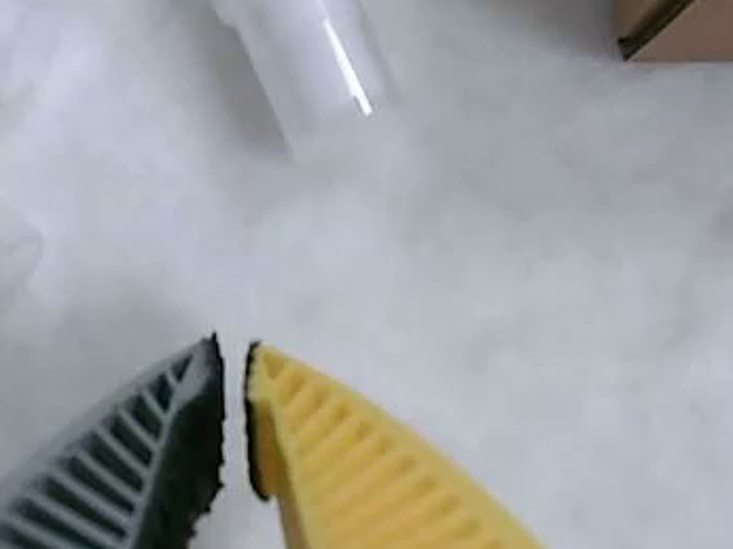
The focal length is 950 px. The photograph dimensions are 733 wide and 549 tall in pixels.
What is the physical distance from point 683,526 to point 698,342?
0.026 meters

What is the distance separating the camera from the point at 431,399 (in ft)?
0.469

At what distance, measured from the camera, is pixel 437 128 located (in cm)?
14.8

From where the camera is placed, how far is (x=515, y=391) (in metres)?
0.144

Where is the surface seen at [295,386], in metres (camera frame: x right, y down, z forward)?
(-0.009, 0.014, 0.119)

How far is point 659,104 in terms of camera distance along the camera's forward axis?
151 millimetres

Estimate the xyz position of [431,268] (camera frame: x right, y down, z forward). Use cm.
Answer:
(1.0, -0.1, 14.5)

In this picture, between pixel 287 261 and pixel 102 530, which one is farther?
pixel 287 261

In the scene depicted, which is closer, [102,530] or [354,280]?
[102,530]

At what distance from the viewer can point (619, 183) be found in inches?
5.86

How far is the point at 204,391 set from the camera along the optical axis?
11.6 centimetres

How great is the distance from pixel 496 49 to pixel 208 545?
86 millimetres

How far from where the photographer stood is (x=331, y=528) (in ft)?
0.320

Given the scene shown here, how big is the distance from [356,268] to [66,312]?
0.044 metres

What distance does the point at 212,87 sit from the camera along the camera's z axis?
147 millimetres

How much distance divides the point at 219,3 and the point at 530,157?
0.053 meters

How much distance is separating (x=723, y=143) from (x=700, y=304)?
0.025 m

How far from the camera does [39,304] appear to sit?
0.141 meters

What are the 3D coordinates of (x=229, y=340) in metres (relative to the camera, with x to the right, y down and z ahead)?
(-0.020, 0.010, 0.142)
